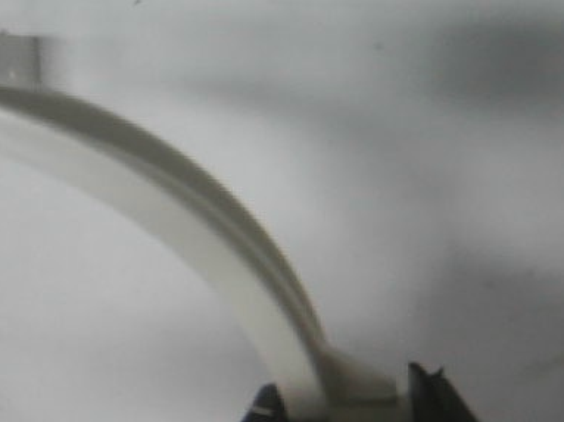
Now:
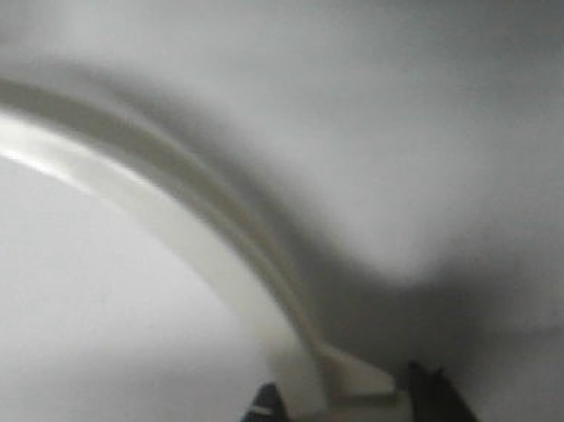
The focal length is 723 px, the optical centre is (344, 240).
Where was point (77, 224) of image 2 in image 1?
[109, 221]
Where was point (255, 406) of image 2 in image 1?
on the gripper
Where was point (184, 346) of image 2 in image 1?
[167, 311]
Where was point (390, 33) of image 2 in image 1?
[320, 124]
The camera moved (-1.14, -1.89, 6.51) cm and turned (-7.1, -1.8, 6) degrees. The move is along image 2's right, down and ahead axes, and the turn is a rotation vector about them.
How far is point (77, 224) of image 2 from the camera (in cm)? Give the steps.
Match in image 1: (109, 221)
Lens distortion: small
With the camera's turn undone = (109, 221) rotated by (7.1, 1.8, -6) degrees = (127, 155)
Shift in y = 155 - 224 = -69 px
Pixels from centre = 155 - 240 = -85 px
Depth = (focal length * move down - pixels from centre * move ahead) / shift = (723 * (-1.89) - (-85) * 6.51) / (-69) = (-1366.47 - (-553.35)) / (-69) = -813.12 / (-69) = 11.8 cm
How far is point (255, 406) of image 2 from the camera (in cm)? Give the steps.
Match in image 1: it moves with the camera, so can't triangulate
Estimated depth ~ 10.4 cm
